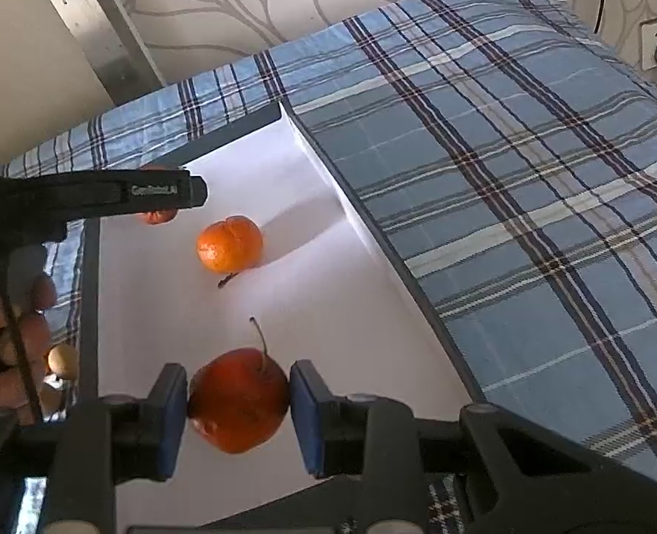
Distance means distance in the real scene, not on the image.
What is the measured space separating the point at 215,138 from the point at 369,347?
0.730ft

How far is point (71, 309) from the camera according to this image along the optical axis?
0.382m

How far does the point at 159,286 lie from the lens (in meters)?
0.364

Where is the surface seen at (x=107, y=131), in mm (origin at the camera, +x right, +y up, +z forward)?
(-230, 143, 539)

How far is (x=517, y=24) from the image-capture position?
459 mm

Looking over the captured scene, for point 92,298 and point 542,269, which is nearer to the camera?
point 542,269

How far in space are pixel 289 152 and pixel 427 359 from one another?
8.48 inches

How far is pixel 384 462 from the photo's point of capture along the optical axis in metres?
0.077

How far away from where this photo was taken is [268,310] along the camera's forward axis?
321 mm

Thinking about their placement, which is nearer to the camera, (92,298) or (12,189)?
(12,189)

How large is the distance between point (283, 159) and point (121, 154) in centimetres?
20.2

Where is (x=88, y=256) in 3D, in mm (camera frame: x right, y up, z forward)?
(-165, 7, 359)

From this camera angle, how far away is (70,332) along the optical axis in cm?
36.6

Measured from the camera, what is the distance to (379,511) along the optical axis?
65mm

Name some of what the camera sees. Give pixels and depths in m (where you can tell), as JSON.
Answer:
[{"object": "stem", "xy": [264, 343]}, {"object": "mandarin", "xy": [230, 245], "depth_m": 0.328}]

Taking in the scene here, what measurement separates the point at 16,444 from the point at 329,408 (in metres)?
0.056

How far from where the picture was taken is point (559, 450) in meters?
0.076

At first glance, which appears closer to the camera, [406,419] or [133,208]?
[406,419]
